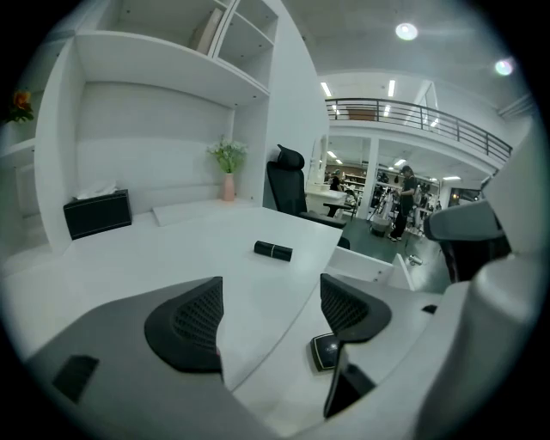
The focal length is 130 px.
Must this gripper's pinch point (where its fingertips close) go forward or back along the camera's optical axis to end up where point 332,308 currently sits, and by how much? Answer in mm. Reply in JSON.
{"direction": "back", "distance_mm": 43}

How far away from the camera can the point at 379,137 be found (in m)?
2.731

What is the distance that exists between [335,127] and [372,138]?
118.8 cm

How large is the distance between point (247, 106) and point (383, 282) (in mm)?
914

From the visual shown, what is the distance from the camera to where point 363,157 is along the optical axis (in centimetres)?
355.6

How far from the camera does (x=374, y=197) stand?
328.8 cm

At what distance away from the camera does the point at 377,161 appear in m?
2.991

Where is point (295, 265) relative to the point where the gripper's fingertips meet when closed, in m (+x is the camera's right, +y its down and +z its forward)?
(0.031, 0.036, 0.112)

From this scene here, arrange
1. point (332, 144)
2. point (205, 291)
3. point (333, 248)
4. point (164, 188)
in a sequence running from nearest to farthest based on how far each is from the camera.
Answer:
point (205, 291) < point (333, 248) < point (164, 188) < point (332, 144)

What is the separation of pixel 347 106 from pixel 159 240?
5.309m

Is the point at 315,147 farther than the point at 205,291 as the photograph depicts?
Yes

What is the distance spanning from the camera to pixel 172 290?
53 mm

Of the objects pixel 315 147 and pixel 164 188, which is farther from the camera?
pixel 315 147

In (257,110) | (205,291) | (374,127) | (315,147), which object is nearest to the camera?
(205,291)

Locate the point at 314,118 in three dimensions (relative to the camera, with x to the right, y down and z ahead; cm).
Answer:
(51.8, -124.7, 136.9)

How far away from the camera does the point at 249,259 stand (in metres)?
0.229

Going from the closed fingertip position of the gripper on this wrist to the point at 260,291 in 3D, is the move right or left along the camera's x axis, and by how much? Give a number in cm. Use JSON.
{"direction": "left", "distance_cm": 2.5}

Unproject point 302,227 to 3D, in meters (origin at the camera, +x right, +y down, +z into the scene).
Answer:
(0.095, 0.035, 0.408)

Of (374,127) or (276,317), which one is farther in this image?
(374,127)

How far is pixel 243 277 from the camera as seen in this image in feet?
0.605

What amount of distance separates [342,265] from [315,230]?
0.157m

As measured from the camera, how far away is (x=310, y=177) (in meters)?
1.684

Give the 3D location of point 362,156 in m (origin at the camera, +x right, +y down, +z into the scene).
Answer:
(2.941, -1.972, 3.565)

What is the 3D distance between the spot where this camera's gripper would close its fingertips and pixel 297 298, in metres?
0.076

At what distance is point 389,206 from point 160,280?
4028 mm

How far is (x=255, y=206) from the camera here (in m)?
0.589

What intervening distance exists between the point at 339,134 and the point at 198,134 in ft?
14.376
